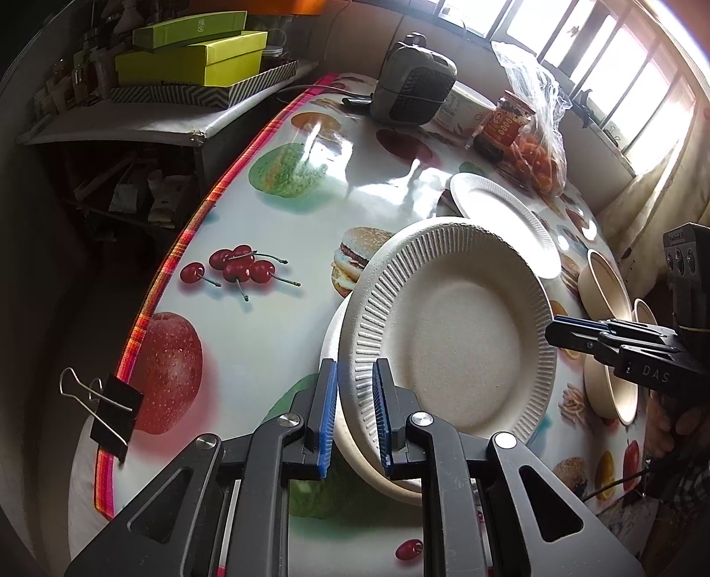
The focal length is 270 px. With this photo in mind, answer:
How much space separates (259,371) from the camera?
0.503 ft

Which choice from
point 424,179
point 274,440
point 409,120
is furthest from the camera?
point 409,120

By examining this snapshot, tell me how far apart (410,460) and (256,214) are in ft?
0.667

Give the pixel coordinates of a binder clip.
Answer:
[110,408]

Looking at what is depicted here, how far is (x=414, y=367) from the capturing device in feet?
0.476

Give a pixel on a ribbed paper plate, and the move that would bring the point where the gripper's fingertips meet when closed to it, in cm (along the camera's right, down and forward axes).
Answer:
(453, 329), offset (6.2, -1.6, 2.8)

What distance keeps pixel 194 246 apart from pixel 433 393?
7.60 inches

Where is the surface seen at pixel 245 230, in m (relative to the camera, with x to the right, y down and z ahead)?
(-0.083, -0.052, 0.196)

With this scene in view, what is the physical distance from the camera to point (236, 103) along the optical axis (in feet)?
0.979

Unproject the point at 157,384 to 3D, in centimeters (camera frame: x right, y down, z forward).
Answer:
(-12.1, 5.4, 13.0)

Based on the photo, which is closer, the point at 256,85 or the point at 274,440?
the point at 274,440

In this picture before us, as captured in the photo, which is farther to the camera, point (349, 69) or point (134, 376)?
point (349, 69)

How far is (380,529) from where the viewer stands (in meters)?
0.122

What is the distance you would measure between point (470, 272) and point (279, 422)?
0.484 feet

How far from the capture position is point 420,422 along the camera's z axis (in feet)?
0.250

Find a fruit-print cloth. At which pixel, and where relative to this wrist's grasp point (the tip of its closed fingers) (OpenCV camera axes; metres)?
(266,337), offset (-0.054, -0.010, 0.033)

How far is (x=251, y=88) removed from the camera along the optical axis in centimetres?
30.8

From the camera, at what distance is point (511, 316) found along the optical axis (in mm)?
175

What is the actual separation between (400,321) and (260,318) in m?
0.088

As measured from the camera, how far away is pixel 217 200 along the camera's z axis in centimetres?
20.3
